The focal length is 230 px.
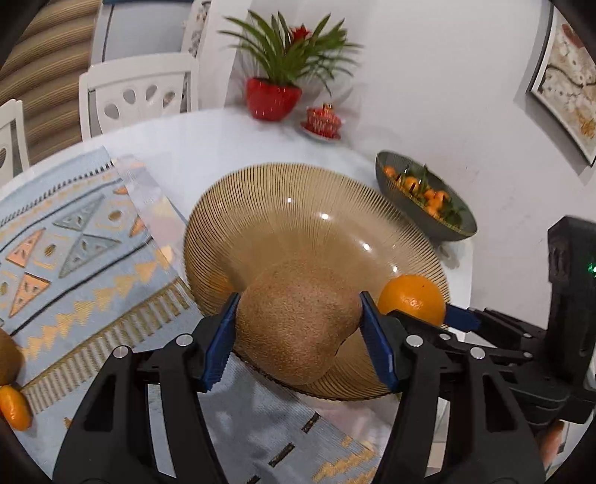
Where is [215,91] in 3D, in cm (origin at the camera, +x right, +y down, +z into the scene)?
(-25.9, -46.0, 58.0)

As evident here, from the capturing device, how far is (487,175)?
16.13 inches

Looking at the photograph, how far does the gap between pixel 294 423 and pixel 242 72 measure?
2.516 feet

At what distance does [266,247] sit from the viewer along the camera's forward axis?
259 millimetres

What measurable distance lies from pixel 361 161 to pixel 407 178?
0.190 metres

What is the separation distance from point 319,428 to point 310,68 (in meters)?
0.700

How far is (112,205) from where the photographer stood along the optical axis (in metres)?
0.215

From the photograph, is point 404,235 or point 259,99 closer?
point 404,235

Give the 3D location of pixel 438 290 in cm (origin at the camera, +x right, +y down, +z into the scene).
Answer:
(10.9, 4.1, 15.1)

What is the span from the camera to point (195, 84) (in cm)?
53.0

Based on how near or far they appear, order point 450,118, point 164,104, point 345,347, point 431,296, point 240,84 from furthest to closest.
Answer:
point 240,84 > point 164,104 > point 450,118 > point 345,347 > point 431,296

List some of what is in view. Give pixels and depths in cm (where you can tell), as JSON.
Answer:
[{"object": "small orange fruit", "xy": [15, 408]}, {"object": "fuzzy brown kiwi", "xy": [294, 320], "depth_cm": 8.9}, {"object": "blue patterned table runner", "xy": [75, 261]}]

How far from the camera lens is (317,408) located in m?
0.149

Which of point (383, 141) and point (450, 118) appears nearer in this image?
point (450, 118)

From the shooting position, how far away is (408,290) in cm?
15.0

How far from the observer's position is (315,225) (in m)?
0.300

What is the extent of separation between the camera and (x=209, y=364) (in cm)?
6.7

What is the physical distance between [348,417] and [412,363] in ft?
0.450
